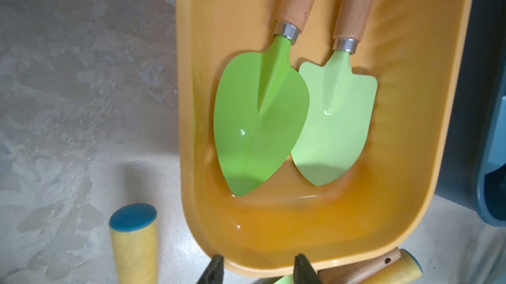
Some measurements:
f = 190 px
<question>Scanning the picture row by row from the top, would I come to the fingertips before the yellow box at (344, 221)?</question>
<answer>no</answer>
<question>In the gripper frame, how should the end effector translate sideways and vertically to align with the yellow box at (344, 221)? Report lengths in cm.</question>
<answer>right: 6.3, then down: 2.3</answer>
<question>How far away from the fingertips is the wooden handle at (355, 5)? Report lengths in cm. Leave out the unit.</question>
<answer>17.1</answer>
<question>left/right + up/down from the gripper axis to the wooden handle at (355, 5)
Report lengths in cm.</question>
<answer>right: 6.5, then up: 11.9</answer>
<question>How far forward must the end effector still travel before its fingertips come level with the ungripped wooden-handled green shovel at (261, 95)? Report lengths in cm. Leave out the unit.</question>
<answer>7.7</answer>
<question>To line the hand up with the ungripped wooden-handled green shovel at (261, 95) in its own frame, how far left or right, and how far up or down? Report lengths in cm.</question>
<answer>left: 0.2, then up: 6.4</answer>
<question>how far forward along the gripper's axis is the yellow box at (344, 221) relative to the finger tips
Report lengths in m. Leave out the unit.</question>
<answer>0.051</answer>
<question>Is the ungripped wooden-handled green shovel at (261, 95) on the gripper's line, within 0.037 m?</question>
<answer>no</answer>
